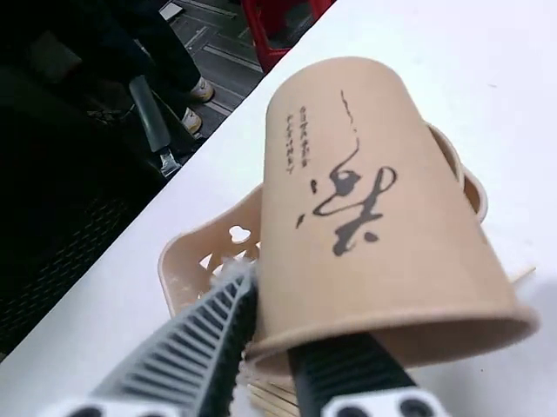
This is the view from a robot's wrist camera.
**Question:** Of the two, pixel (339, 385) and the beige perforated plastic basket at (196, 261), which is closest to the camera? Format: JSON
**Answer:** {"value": "pixel (339, 385)"}

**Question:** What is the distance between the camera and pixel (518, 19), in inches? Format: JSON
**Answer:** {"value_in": 15}

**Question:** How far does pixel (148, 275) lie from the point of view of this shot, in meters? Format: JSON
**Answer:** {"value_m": 0.40}

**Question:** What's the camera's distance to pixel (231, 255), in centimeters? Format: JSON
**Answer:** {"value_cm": 23}

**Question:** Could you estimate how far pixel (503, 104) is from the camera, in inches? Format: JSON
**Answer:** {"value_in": 14}

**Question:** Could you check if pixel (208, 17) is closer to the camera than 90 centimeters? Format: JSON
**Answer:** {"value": false}

